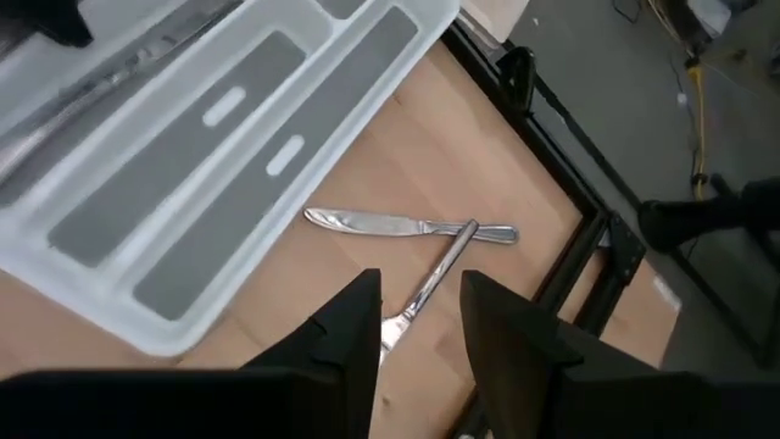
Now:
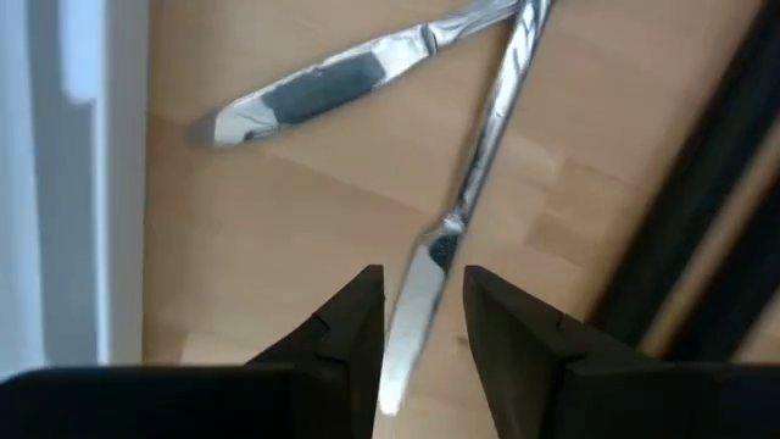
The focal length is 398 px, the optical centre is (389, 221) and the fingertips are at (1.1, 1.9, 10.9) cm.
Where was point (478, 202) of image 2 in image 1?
[420, 310]
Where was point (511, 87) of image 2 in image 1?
[448, 262]
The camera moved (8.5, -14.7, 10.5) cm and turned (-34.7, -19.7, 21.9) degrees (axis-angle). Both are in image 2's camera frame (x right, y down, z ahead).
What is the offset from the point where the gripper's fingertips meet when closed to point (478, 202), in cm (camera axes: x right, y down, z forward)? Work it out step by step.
Match in image 1: (420, 310)
Lens distortion: small
Corrected for the turn = (420, 310) rotated by (34.7, 19.7, -21.9) degrees = (561, 6)
Parallax in y = 6 - 202 = -196 px
Pixels from centre = 6 - 221 = -215 px
Depth = (focal length * move down - pixels from centre * move ahead) / parallax = (398 * (-14.7) - (-215) * 10.5) / (-196) = (-5850.6 - (-2257.5)) / (-196) = -3593.1 / (-196) = 18.3 cm
Right of the camera = (x - centre x) * depth / focal length = (478 - 389) * 18.3 / 398 = 4.1 cm
Down from the camera = (y - centre y) * depth / focal length = (202 - 221) * 18.3 / 398 = -0.9 cm
From the fingertips = (right, down, depth) - fingertips = (4.1, -0.9, 18.3) - (1.1, 1.9, 10.9) = (3.0, -2.8, 7.4) cm
Between the fingers? no
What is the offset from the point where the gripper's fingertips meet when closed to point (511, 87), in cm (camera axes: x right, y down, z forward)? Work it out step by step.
Match in image 1: (448, 262)
Lens distortion: small
Corrected for the turn = (448, 262) rotated by (34.7, 19.7, -21.9) degrees = (586, -76)
Parallax in y = -76 - 87 = -163 px
Pixels from centre = -76 - 221 = -297 px
Depth = (focal length * move down - pixels from centre * move ahead) / parallax = (398 * (-14.7) - (-297) * 10.5) / (-163) = (-5850.6 - (-3118.5)) / (-163) = -2732.1 / (-163) = 16.8 cm
Right of the camera = (x - centre x) * depth / focal length = (511 - 389) * 16.8 / 398 = 5.1 cm
Down from the camera = (y - centre y) * depth / focal length = (87 - 221) * 16.8 / 398 = -5.7 cm
From the fingertips = (right, down, depth) - fingertips = (5.1, -5.7, 16.8) - (1.1, 1.9, 10.9) = (4.0, -7.6, 5.9) cm
Between the fingers? no
